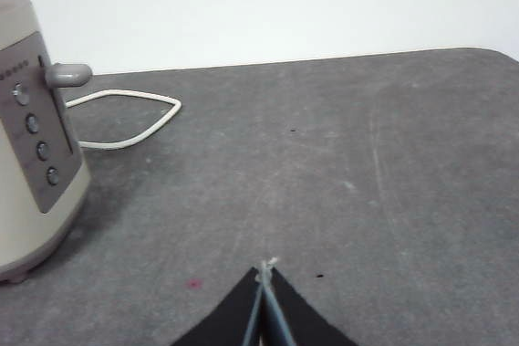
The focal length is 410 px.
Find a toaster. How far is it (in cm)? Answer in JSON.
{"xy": [30, 172], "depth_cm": 28.2}
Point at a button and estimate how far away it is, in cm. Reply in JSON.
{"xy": [53, 176], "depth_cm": 30.7}
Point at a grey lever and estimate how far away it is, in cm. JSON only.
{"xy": [75, 74], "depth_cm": 30.0}
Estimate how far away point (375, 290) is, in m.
0.279
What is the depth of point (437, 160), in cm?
41.7
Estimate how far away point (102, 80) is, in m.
0.691
